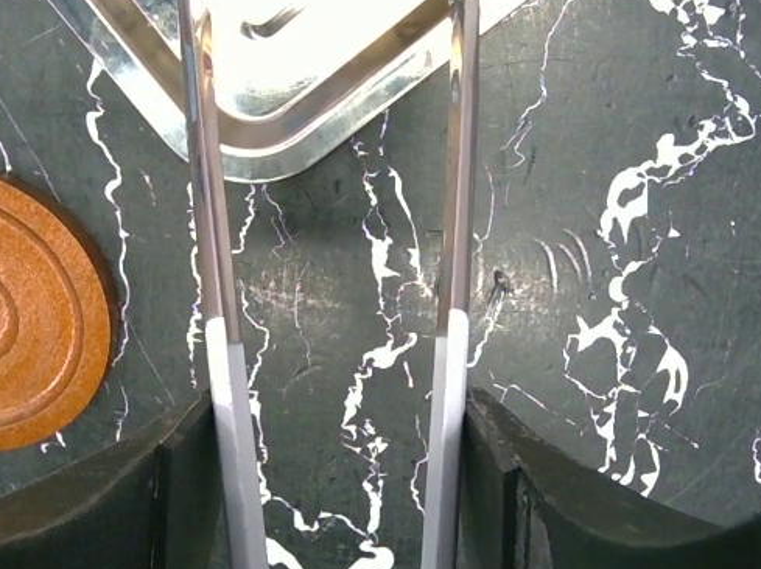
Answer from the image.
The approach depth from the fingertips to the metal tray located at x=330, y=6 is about 5 inches.
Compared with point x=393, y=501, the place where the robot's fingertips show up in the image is higher.
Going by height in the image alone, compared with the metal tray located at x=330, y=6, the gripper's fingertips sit lower.
